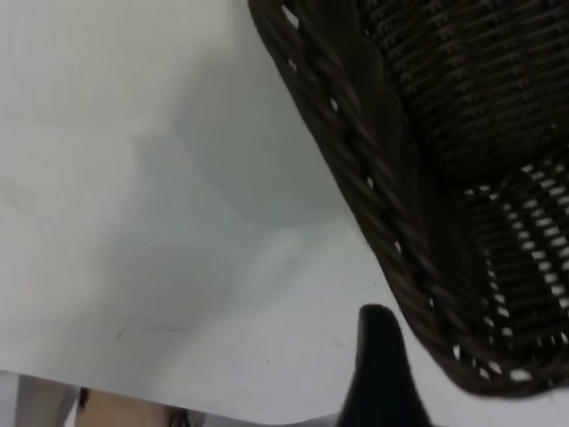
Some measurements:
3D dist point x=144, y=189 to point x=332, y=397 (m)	0.15
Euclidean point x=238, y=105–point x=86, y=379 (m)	0.16
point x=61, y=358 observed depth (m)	0.28
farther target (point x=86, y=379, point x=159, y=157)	point x=86, y=379
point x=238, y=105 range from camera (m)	0.24
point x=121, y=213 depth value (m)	0.25
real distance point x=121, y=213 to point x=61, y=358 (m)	0.09
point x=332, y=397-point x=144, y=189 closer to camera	point x=144, y=189
